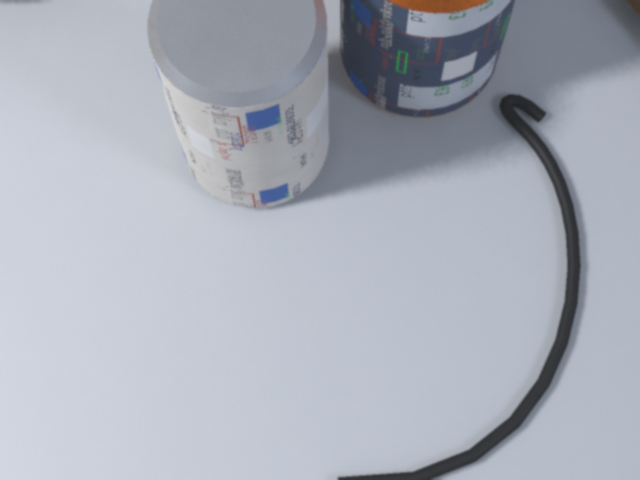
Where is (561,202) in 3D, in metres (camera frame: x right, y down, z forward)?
(0.107, -0.017, 0.552)

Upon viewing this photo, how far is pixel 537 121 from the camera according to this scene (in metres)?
0.57

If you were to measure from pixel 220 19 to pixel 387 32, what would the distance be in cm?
7.7

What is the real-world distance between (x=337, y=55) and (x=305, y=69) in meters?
0.14

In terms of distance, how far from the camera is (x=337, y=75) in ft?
1.89

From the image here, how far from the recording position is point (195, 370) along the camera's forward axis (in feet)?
1.76

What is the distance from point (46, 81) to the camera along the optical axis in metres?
0.58

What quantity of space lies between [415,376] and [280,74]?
15.9 centimetres

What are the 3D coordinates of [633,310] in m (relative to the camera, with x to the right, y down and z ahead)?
(0.137, 0.031, 0.543)

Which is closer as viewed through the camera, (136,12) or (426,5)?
(426,5)

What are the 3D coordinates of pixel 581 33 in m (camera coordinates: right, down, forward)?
(0.123, -0.097, 0.582)

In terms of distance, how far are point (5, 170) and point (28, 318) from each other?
0.07 meters

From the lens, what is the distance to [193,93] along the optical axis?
1.463 feet

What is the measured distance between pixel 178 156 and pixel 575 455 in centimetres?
21.9

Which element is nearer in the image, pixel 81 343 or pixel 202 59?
pixel 202 59

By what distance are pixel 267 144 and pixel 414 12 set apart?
7.6cm

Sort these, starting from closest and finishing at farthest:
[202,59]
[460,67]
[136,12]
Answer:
[202,59] → [460,67] → [136,12]

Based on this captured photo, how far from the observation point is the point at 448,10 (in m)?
0.47

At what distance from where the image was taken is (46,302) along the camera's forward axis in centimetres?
54.7

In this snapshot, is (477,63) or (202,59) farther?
(477,63)

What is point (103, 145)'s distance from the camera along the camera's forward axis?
568 mm

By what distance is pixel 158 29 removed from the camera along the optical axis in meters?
0.45

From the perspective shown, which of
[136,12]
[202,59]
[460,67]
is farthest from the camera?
[136,12]
